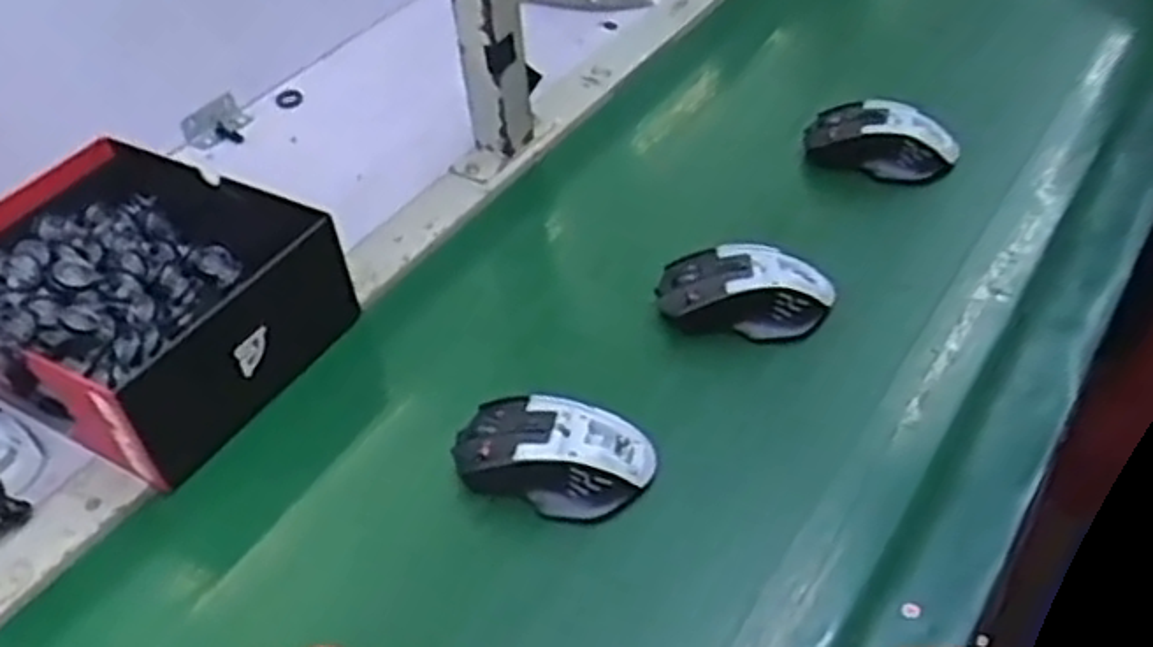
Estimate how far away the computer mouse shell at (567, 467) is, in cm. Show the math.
Endpoints: (464, 426), (649, 488)
Physical size ≈ 11.5 cm
Size in the image = sqrt((649 - 464)^2 + (488 - 426)^2) = 195 px
Focal length ≈ 1030 px
Depth = focal length * physical size / size in the image = 1030 * 11.5 / 195 = 60.7 cm
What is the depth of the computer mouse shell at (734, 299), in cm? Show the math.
Endpoints: (659, 281), (835, 302)
Physical size ≈ 11.9 cm
Size in the image = sqrt((835 - 659)^2 + (302 - 281)^2) = 177 px
Depth = focal length * physical size / size in the image = 1030 * 11.9 / 177 = 69.2 cm
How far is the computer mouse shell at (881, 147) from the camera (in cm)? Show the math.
Endpoints: (810, 122), (958, 160)
Physical size ≈ 12.0 cm
Size in the image = sqrt((958 - 810)^2 + (160 - 122)^2) = 153 px
Depth = focal length * physical size / size in the image = 1030 * 12.0 / 153 = 80.8 cm
